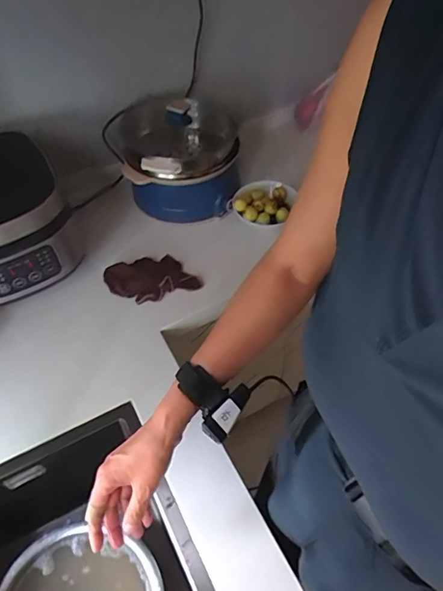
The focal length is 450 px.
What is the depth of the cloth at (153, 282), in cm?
93.0
